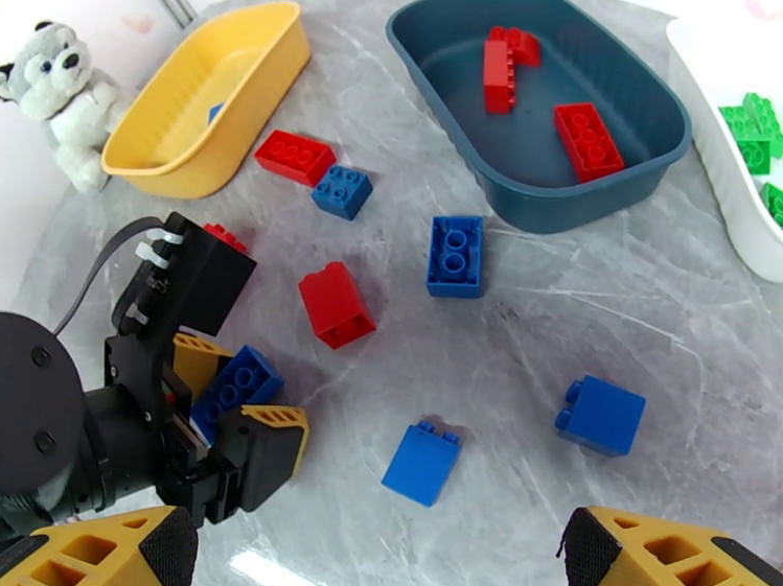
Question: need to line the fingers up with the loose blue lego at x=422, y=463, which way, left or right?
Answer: Right.

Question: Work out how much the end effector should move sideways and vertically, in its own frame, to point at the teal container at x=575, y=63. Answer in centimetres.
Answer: Right by 17 centimetres, up by 14 centimetres.

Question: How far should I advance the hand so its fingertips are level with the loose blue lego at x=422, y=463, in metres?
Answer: 0.11 metres.

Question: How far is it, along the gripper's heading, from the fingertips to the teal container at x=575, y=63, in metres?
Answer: 0.32 metres.

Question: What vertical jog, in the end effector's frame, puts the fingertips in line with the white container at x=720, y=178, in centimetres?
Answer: Up by 7 centimetres.

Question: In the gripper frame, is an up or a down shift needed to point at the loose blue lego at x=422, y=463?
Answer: Down.

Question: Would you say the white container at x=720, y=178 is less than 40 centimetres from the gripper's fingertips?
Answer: Yep.

